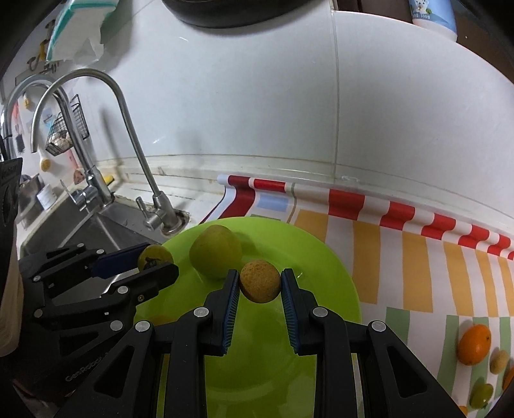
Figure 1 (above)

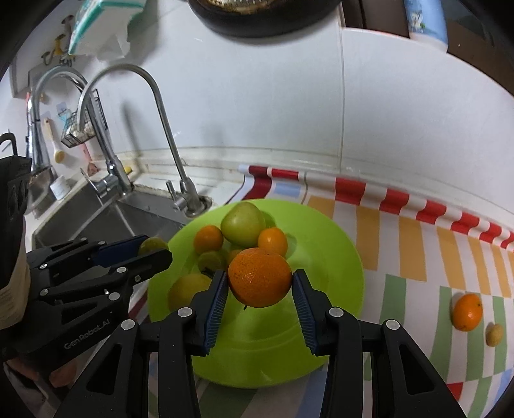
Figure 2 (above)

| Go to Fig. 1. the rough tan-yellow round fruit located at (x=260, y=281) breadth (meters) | 0.024 |
